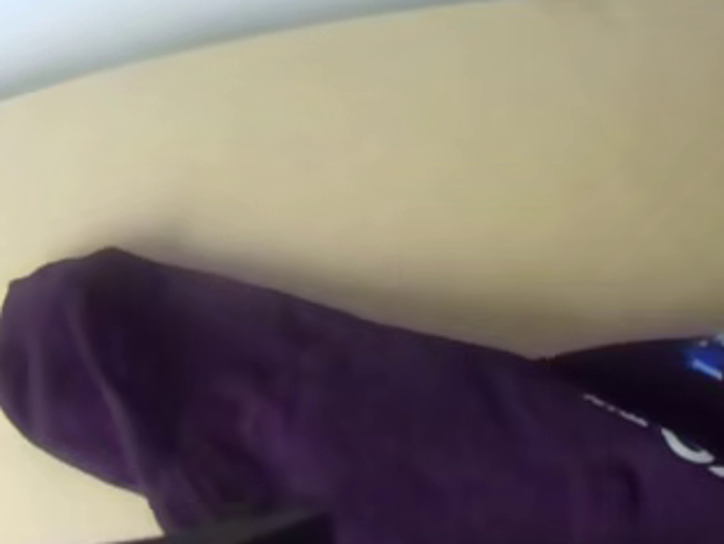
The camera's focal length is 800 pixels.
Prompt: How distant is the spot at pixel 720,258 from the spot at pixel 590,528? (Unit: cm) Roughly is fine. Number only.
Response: 18

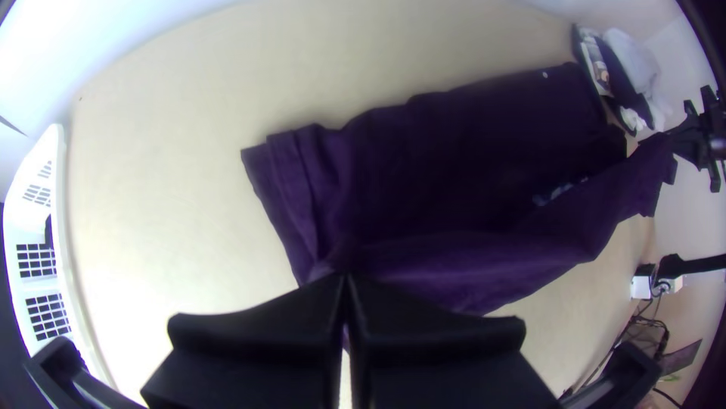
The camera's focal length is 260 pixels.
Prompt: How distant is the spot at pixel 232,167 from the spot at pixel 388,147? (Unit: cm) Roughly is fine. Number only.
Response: 14

